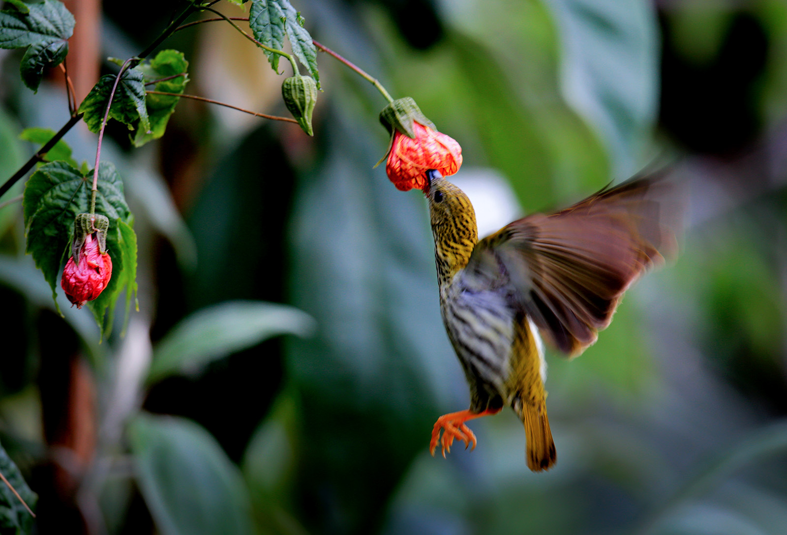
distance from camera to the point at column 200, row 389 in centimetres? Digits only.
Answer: 73.6
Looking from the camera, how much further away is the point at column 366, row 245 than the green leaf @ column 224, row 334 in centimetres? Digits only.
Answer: 17.8
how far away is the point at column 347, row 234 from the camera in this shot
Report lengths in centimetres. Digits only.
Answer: 73.6
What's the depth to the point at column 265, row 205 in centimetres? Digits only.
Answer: 78.9
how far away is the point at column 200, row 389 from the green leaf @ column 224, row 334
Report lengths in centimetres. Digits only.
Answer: 19.3
